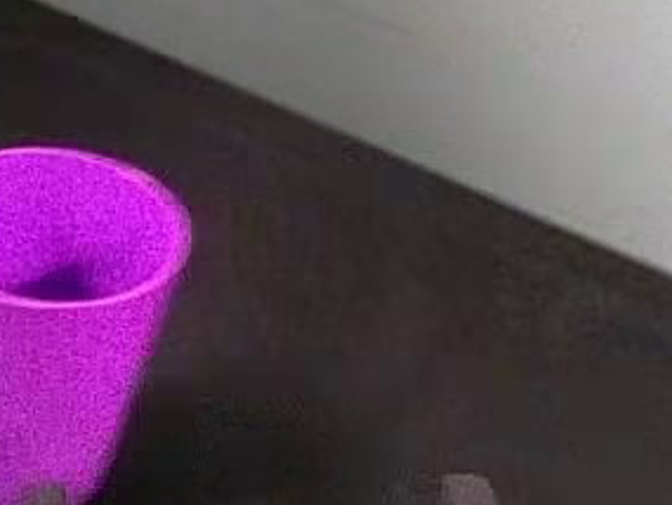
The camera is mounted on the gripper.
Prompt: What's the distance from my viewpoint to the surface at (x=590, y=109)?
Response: I'd estimate 71.7 cm.

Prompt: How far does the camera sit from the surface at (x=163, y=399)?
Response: It's roughly 29.9 cm from the lens.

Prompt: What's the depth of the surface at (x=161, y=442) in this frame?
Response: Around 28.5 cm.

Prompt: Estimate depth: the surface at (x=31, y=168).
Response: 23.5 cm from the camera.

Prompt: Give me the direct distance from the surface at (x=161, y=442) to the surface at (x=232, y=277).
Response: That's roughly 8.8 cm.

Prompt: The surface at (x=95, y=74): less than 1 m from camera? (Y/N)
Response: Y

